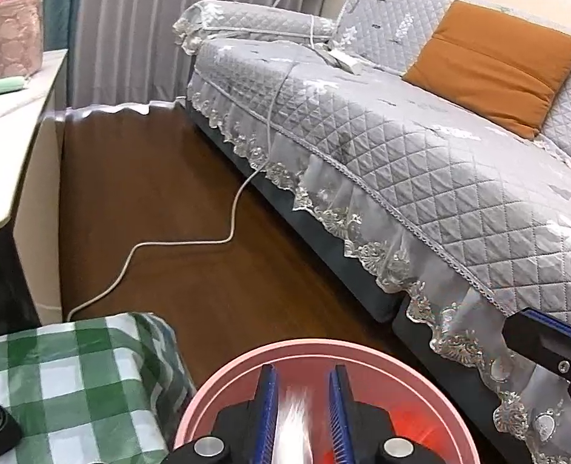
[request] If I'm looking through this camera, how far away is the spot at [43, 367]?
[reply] It's about 213 millimetres away.
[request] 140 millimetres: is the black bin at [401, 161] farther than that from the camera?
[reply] I can't spot any black bin.
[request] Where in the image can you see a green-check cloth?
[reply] [80, 373]
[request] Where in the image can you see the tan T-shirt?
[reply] I can't find the tan T-shirt in this picture.
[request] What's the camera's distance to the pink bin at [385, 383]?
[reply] 327 millimetres.
